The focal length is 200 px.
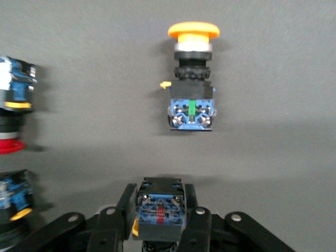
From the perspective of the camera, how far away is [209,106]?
15.4 cm

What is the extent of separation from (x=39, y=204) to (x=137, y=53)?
173 mm

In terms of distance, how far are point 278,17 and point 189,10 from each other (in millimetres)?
74

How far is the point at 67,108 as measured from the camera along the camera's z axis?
181mm

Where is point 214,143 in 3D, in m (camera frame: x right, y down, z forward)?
(0.041, 0.015, 0.186)

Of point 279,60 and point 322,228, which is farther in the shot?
point 322,228

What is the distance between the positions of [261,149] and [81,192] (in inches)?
6.92

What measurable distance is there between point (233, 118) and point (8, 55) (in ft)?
0.669

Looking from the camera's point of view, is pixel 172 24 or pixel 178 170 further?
pixel 178 170

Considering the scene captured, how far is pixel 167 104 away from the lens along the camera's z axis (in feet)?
0.592

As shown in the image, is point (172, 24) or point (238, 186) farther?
point (238, 186)

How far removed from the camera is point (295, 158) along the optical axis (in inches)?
7.39

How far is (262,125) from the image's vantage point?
183mm

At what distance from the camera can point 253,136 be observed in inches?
7.27

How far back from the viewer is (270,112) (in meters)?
0.181

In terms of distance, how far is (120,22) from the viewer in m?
0.169

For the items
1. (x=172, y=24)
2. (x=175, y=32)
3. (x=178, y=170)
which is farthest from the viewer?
(x=178, y=170)

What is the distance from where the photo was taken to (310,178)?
0.191 m

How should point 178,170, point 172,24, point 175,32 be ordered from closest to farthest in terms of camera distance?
point 175,32, point 172,24, point 178,170

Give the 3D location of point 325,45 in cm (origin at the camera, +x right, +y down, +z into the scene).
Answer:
(13.3, -6.9, 17.1)

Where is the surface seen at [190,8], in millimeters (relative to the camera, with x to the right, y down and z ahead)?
(18, -98, 167)

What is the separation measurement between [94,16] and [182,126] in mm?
117

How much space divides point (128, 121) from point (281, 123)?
0.138m
